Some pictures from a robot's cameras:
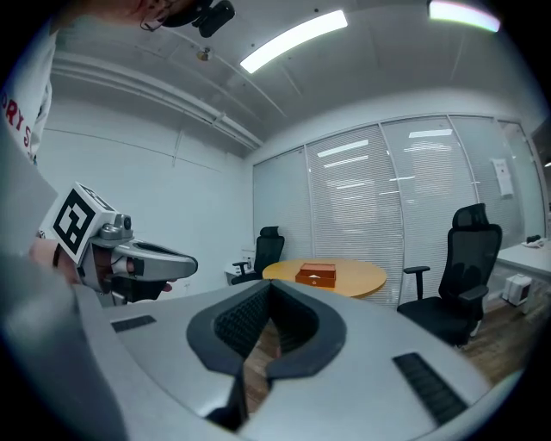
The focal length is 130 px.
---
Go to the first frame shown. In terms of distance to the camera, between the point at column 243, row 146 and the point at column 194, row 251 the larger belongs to the point at column 243, row 146.
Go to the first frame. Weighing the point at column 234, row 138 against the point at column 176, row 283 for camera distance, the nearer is the point at column 176, row 283.
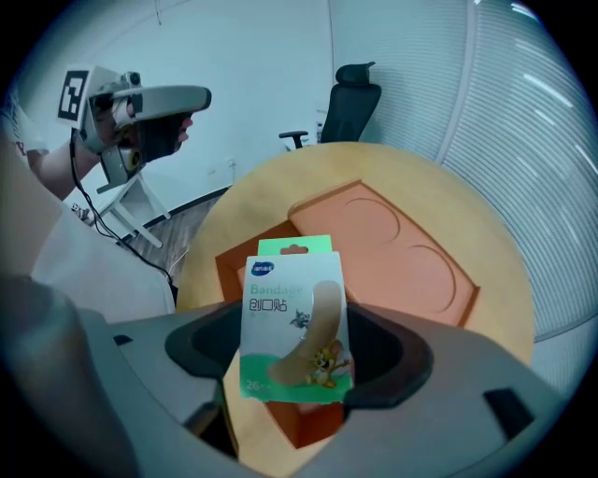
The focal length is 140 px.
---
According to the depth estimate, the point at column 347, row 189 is 22 centimetres from the camera.
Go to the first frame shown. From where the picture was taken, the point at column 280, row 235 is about 201 centimetres away.
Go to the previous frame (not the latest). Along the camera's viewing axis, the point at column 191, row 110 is 129 centimetres out.
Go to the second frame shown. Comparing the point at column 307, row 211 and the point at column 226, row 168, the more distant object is the point at column 226, row 168.
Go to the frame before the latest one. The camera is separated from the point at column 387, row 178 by 121 centimetres.
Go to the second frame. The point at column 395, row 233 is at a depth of 17 centimetres.
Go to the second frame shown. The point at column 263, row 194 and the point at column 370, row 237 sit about 27 centimetres from each other.
